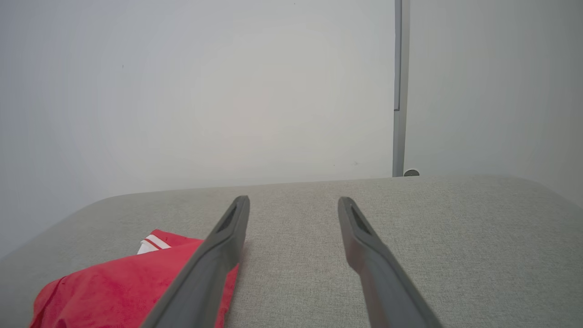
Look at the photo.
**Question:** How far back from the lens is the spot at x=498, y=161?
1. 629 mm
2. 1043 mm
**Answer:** 1. 629 mm

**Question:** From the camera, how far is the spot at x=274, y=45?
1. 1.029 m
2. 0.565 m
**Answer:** 2. 0.565 m

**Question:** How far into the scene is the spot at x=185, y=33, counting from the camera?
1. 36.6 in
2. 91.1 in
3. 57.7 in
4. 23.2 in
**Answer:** 4. 23.2 in

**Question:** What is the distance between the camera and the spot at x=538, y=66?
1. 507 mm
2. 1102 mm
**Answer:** 1. 507 mm

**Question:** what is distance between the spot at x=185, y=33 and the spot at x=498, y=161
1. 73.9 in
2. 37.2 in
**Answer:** 2. 37.2 in

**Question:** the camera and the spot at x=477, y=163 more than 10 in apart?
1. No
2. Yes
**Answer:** 2. Yes

